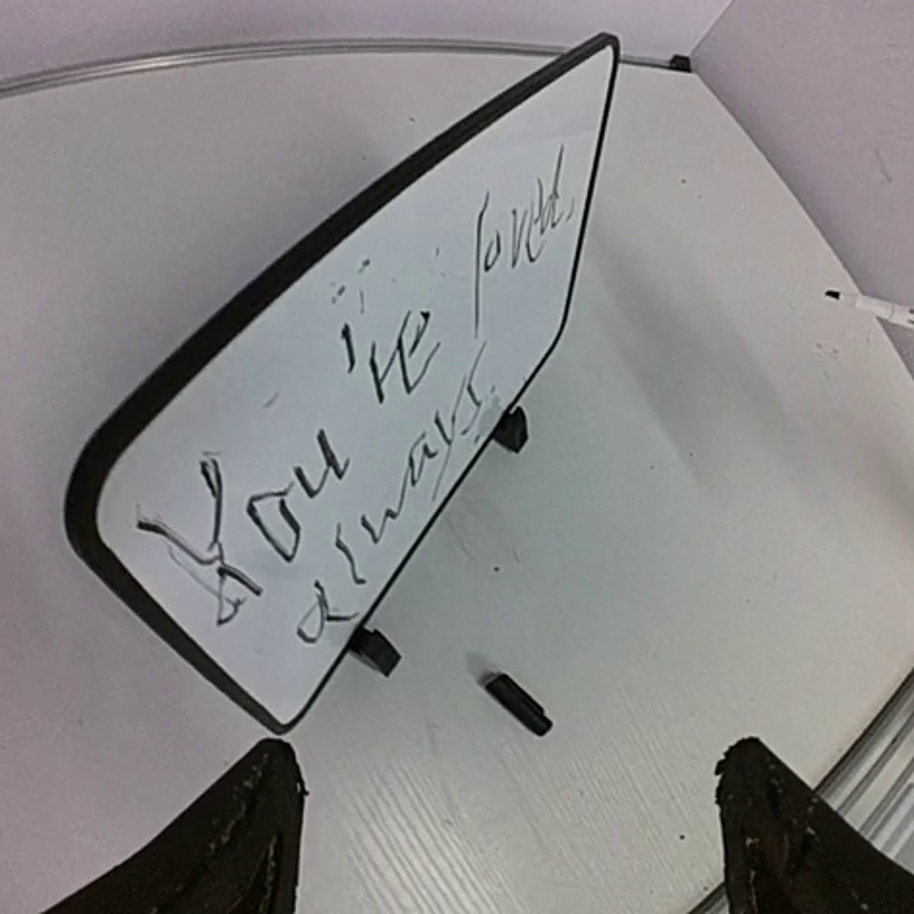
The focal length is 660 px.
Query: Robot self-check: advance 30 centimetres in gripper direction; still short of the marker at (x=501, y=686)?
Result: No
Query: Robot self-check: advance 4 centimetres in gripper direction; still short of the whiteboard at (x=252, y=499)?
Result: Yes
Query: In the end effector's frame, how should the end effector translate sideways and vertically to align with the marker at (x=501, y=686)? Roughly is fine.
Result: Left 1 centimetre and down 17 centimetres
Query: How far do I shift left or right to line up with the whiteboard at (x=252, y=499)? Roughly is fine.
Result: Left 7 centimetres
